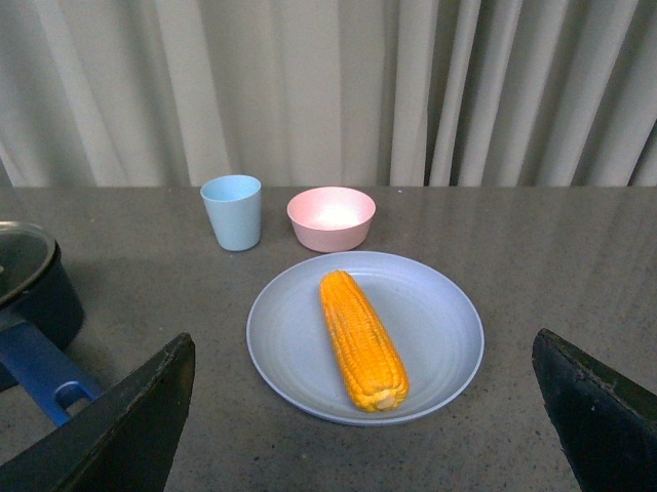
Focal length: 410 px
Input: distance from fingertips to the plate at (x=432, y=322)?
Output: ~0.345 meters.
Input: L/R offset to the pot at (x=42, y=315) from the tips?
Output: 0.273 meters left.
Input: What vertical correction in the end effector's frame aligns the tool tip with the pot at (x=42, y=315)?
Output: 0.169 meters down.
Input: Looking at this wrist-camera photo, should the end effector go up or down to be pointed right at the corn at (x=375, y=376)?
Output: Down.
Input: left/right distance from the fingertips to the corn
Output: 0.029 meters right.
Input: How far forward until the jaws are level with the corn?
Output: ~0.157 meters.
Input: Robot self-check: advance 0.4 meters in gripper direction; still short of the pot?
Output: No.
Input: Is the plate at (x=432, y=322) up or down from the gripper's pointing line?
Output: Down.
